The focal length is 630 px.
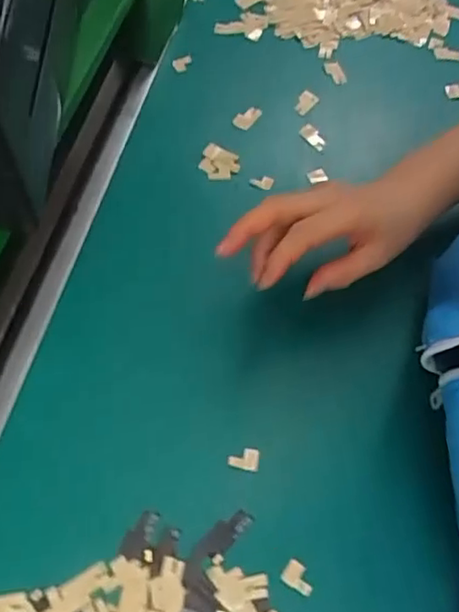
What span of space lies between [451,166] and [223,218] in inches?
7.10

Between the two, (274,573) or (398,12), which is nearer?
(274,573)

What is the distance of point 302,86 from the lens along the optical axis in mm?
561

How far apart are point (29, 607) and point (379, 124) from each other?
454mm

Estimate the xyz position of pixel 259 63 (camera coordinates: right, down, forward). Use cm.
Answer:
(2.8, -22.7, 57.4)

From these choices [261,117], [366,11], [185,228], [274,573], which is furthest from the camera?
[366,11]

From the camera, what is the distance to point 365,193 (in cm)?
41.1

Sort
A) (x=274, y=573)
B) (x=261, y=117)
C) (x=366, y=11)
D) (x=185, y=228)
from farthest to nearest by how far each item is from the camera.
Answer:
(x=366, y=11) > (x=261, y=117) > (x=185, y=228) > (x=274, y=573)

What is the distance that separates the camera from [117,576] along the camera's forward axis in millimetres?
381

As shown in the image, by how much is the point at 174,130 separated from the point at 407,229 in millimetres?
228

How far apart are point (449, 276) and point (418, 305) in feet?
0.244

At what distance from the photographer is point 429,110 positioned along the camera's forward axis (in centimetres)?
56.8

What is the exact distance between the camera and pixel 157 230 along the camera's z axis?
19.28 inches

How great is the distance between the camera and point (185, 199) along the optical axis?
501 mm

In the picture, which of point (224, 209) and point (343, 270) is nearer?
point (343, 270)

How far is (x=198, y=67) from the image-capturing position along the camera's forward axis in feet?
1.856

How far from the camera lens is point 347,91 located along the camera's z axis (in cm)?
56.0

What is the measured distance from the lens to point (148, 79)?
1.806 ft

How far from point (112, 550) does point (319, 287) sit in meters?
0.205

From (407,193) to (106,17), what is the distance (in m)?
0.248

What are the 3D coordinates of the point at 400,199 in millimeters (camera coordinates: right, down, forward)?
(114, -71, 409)

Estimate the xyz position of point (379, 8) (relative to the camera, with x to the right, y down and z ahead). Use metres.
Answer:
(0.151, -0.300, 0.604)
